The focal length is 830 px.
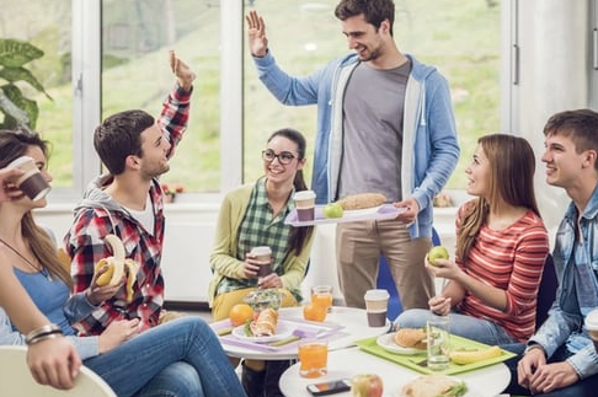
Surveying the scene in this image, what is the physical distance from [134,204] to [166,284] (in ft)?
9.54

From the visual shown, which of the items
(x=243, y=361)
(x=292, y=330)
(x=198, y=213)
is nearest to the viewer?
(x=292, y=330)

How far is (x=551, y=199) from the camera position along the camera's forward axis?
4796 millimetres

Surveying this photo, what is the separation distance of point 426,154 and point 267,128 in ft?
8.02

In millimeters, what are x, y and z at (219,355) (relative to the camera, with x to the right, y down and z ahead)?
(-216, 428, 2254)

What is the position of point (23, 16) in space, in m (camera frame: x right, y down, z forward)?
(-1.92, -1.27, 5.89)

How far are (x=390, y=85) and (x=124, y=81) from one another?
9.51 ft

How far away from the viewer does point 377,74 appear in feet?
11.4

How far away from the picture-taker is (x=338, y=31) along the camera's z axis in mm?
5537

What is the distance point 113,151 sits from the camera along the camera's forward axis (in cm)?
277

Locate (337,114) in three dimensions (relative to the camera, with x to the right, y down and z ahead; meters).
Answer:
(0.16, -0.35, 3.50)

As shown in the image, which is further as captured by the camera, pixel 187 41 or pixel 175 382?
pixel 187 41

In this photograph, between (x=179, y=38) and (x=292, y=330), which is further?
(x=179, y=38)

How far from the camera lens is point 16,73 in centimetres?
526

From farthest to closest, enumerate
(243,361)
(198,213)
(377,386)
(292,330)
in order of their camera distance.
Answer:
(198,213) → (243,361) → (292,330) → (377,386)

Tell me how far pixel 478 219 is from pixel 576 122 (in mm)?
503

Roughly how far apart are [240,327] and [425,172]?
1.22m

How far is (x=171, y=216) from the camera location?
560 centimetres

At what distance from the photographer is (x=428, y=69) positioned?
3.48 metres

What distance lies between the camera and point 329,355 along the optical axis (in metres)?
2.31

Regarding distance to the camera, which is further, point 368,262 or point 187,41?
point 187,41

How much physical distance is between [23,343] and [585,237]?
5.25ft

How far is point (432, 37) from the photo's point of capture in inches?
210
